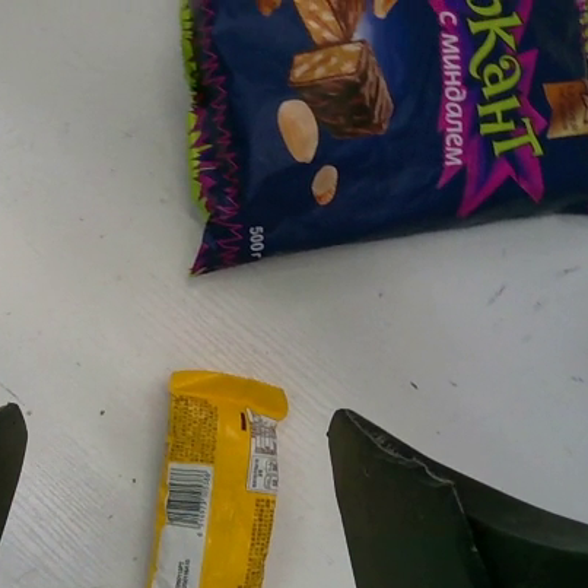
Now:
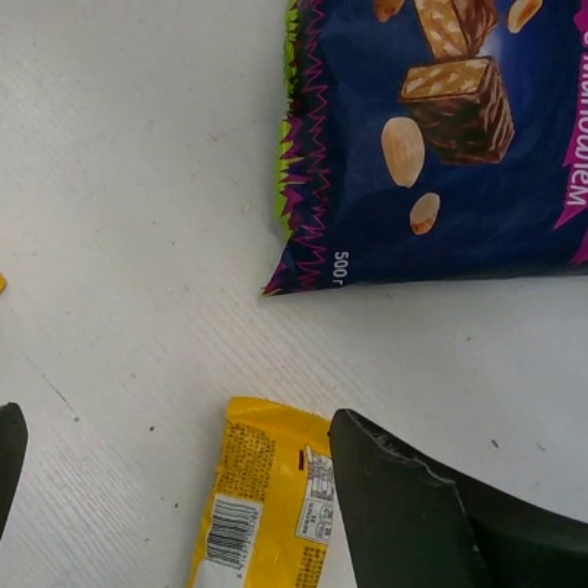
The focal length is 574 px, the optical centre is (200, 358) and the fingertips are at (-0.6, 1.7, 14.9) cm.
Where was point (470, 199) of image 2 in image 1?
[363, 167]
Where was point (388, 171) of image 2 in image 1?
[288, 150]
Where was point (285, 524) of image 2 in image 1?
[235, 481]
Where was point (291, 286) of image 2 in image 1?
[214, 264]
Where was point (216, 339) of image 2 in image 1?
[152, 321]
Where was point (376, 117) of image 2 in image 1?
[271, 101]
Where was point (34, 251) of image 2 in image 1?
out of view
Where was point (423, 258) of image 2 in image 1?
[329, 226]
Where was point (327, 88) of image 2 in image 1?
[225, 79]
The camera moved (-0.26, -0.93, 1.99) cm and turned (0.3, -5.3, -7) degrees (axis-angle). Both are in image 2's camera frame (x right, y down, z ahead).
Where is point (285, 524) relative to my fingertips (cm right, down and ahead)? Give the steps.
Match in image 1: (235, 481)
Lens distortion: small
Corrected for the turn = (235, 481) rotated by (-0.3, 5.3, 7) degrees = (273, 492)
Shift in y = 492 - 524 = -32 px
Pixels from centre = 492 - 358 = 134 px
Depth = (focal length * move down - pixels from centre * move ahead) / shift = (574 * (-0.93) - 134 * 1.99) / (-32) = (-533.82 - 266.66) / (-32) = -800.48 / (-32) = 25.0 cm
Right of the camera = (x - centre x) * depth / focal length = (285 - 200) * 25.0 / 574 = 3.7 cm
Down from the camera = (y - centre y) * depth / focal length = (524 - 358) * 25.0 / 574 = 7.2 cm
Offset = (right, down, depth) - fingertips = (3.7, 7.2, 25.0) - (-0.6, 1.7, 14.9) = (4.3, 5.5, 10.1) cm
If I closed now, would that point be between the fingertips? no
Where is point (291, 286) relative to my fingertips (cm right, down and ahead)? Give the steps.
Match in image 1: (214, 264)
Lens distortion: small
Corrected for the turn = (214, 264) rotated by (-0.3, 5.3, 7) degrees = (279, 272)
Shift in y = 272 - 286 = -14 px
Pixels from centre = 272 - 358 = -86 px
Depth = (focal length * move down - pixels from centre * move ahead) / shift = (574 * (-0.93) - (-86) * 1.99) / (-14) = (-533.82 - (-171.14)) / (-14) = -362.68 / (-14) = 25.9 cm
Right of the camera = (x - centre x) * depth / focal length = (291 - 200) * 25.9 / 574 = 4.1 cm
Down from the camera = (y - centre y) * depth / focal length = (286 - 358) * 25.9 / 574 = -3.2 cm
Offset = (right, down, depth) - fingertips = (4.1, -3.2, 25.9) - (-0.6, 1.7, 14.9) = (4.7, -4.9, 11.0) cm
If I closed now, would that point be between the fingertips? no
